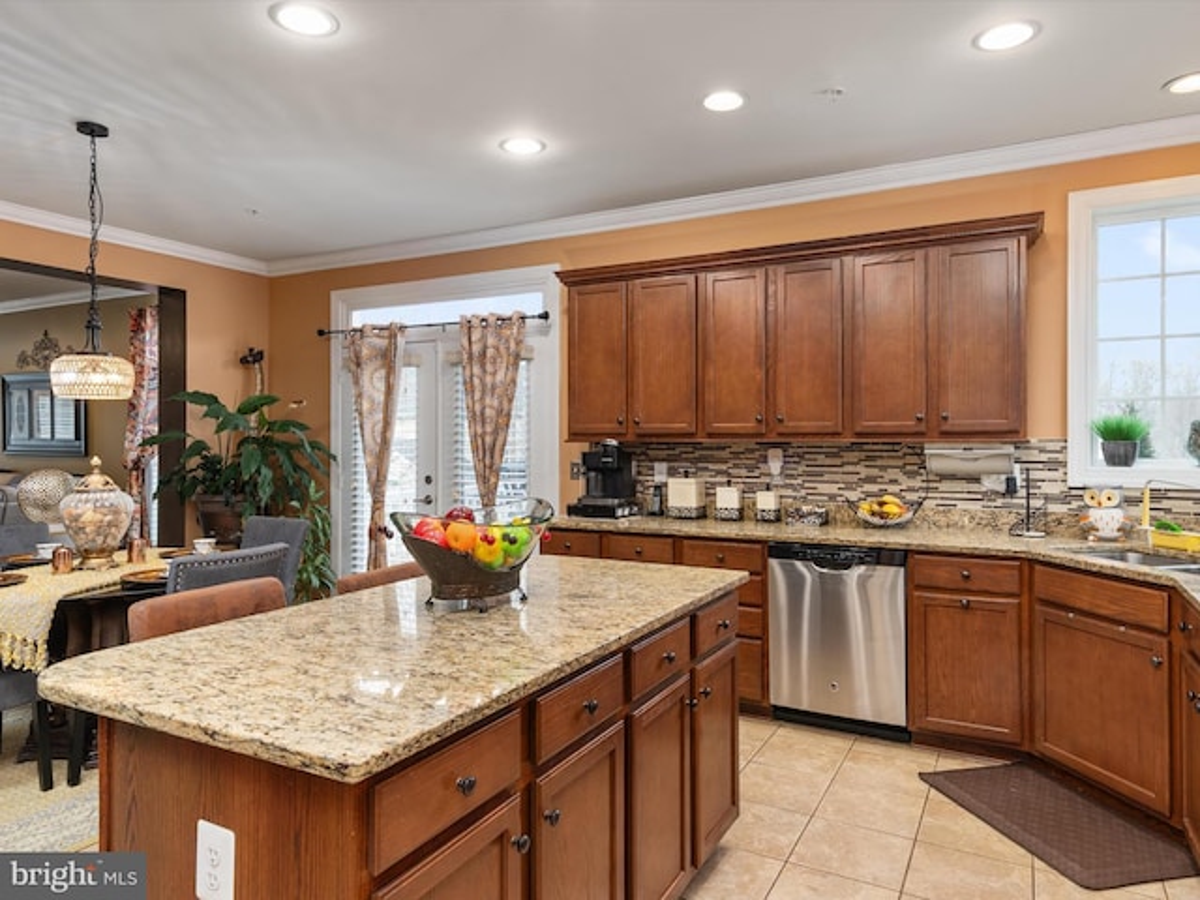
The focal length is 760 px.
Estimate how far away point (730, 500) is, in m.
4.160
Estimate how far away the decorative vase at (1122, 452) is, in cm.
333.5
